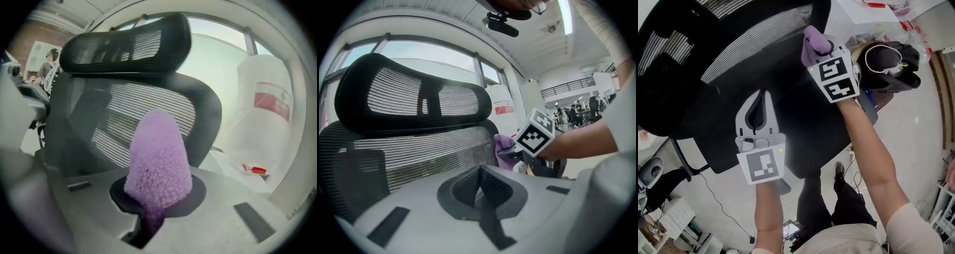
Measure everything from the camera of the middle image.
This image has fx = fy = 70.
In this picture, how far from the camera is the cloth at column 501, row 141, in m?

About 0.243m.

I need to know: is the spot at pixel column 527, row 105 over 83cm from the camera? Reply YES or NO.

YES.

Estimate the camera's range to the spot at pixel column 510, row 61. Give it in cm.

About 155.1cm.

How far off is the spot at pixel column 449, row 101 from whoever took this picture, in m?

About 0.216m.

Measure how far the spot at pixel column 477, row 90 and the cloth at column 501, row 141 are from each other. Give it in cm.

About 20.0cm.

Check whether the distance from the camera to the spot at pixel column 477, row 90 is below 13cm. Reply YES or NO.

NO.

